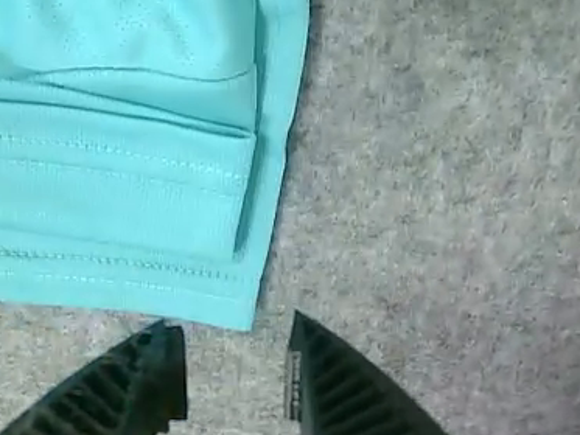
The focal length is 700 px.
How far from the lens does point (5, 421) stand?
23.7cm

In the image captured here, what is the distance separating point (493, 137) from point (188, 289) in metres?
0.10

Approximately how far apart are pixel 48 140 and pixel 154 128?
2.9 centimetres

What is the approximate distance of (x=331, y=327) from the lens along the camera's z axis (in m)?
0.22

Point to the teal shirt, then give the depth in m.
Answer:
(20,33), 0.174 m

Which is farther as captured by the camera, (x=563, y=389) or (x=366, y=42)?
(x=563, y=389)

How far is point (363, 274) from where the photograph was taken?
209 mm

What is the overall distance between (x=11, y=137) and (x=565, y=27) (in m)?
0.14

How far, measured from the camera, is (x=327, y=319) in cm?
21.7

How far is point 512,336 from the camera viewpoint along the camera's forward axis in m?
0.22

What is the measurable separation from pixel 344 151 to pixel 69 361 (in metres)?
0.11

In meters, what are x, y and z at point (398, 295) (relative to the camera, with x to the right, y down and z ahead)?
(0.032, 0.023, 0.213)

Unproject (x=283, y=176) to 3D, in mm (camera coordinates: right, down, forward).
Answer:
(-2, -11, 194)

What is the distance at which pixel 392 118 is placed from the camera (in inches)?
7.36

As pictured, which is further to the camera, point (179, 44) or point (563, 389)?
point (563, 389)

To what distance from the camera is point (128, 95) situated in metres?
0.18

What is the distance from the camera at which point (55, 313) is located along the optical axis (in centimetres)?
21.5
